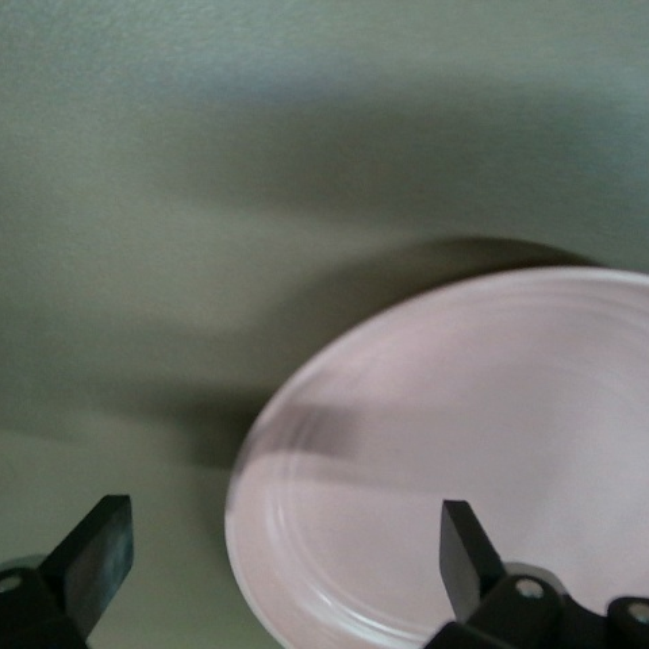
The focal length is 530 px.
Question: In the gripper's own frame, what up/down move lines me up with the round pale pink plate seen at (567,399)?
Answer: 37 mm up.

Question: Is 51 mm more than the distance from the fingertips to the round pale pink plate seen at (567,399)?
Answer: No.

